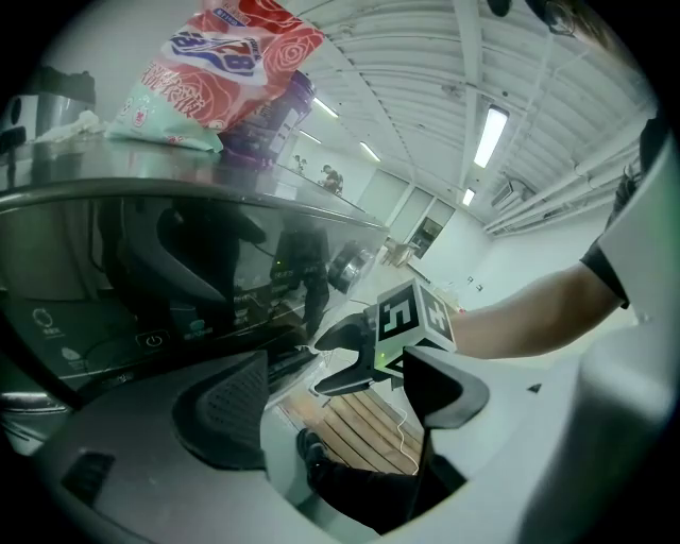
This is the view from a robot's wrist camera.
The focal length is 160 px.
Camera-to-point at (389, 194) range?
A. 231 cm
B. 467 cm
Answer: B
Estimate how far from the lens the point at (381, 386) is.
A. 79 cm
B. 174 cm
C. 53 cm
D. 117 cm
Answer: D
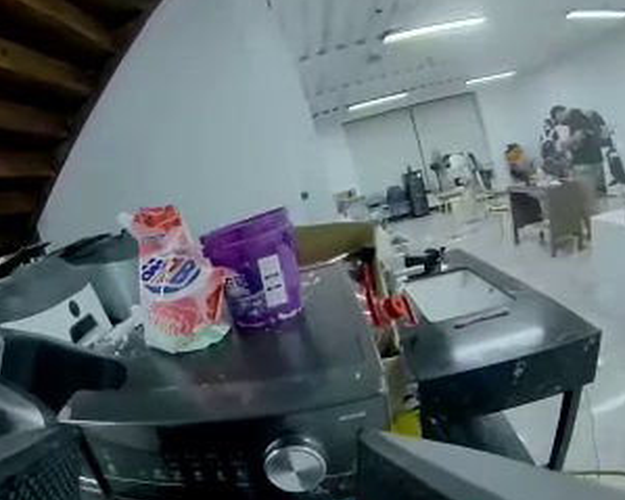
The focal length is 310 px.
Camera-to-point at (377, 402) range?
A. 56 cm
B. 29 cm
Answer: B
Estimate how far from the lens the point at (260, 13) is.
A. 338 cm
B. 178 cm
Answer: B
